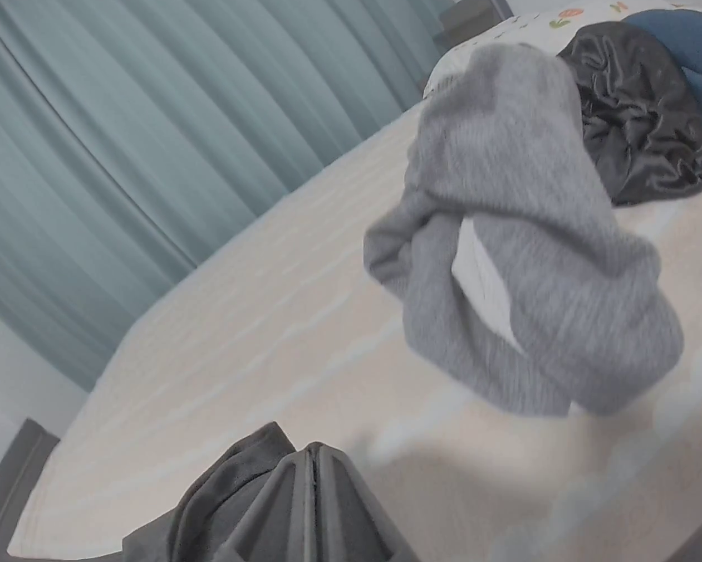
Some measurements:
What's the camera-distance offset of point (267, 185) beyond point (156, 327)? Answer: approx. 49.8 cm
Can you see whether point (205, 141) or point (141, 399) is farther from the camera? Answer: point (205, 141)
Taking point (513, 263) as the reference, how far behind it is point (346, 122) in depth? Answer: approx. 101.8 cm
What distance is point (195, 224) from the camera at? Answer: approx. 120.8 cm
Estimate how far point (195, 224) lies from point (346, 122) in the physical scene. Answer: approx. 80.7 cm
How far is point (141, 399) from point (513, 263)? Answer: approx. 52.5 cm
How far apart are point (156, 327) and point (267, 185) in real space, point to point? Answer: approx. 76.6 cm
